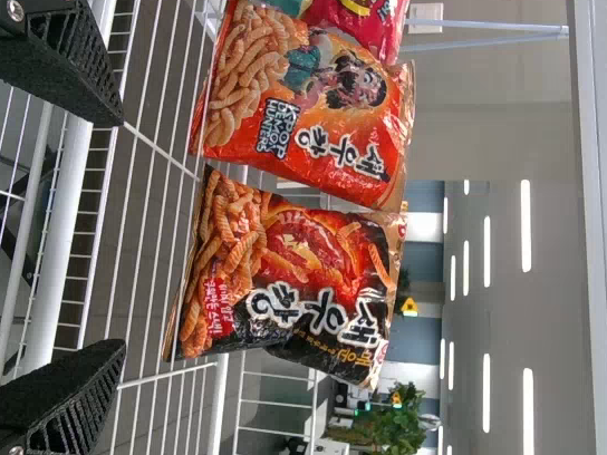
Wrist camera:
Question: How far is point (279, 284) from me, looking through this camera?
Answer: 374 millimeters

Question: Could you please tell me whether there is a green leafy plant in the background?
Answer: Yes, there is a green leafy plant in the background.

Question: What's the camera's distance to point (265, 162)?
Answer: 405 millimeters

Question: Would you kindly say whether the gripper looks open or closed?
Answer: The gripper is open, with its two black fingers spread apart.

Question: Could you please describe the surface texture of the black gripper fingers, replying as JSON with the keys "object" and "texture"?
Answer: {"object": "gripper fingers", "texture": "ridged"}

